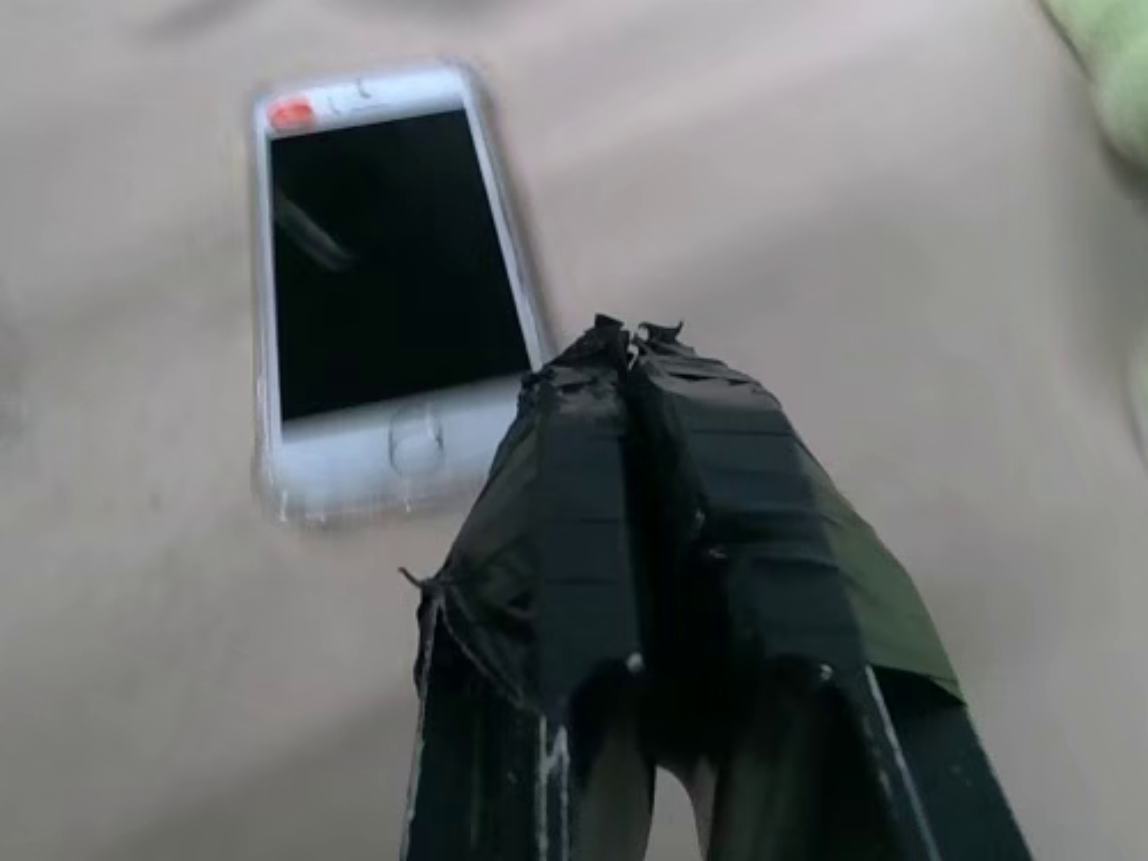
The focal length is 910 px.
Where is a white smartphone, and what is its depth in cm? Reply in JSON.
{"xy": [398, 331], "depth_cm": 20.1}
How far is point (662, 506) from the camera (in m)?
0.069
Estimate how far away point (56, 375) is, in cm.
20.0
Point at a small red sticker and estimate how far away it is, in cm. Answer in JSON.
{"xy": [292, 113], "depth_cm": 24.7}
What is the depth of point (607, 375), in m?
0.088
